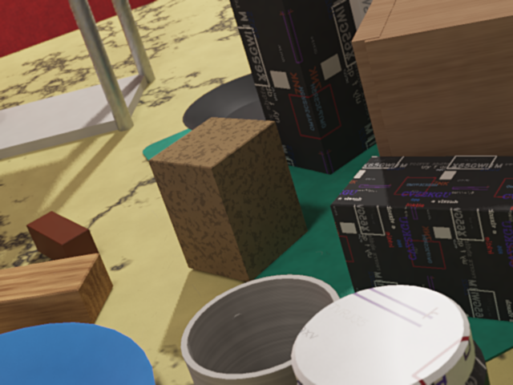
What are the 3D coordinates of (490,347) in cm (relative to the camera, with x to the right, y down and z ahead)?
(13.2, 8.7, 49.2)

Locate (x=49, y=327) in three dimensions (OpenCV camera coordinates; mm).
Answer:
(-144, 94, 606)

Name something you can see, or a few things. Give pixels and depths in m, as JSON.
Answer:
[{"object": "block", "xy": [61, 237], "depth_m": 0.722}, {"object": "box", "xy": [230, 196], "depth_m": 0.601}]

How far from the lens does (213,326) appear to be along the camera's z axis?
17.54 inches

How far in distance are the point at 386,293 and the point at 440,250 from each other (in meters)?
0.17

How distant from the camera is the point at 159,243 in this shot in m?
0.72

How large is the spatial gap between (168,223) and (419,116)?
0.924 ft

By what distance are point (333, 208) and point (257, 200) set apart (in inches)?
4.02

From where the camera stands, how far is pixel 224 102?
0.94 m

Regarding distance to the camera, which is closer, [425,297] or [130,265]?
[425,297]

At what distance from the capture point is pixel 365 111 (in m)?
0.76

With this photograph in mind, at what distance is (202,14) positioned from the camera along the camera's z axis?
1379 mm

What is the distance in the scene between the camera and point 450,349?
30.8cm

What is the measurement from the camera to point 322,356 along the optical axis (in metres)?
0.33

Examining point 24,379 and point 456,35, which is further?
point 24,379

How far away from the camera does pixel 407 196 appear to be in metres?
0.51

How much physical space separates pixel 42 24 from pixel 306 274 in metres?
3.38

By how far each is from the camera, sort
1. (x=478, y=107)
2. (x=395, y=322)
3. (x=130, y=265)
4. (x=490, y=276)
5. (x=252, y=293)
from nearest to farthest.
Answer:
(x=395, y=322) → (x=252, y=293) → (x=490, y=276) → (x=478, y=107) → (x=130, y=265)
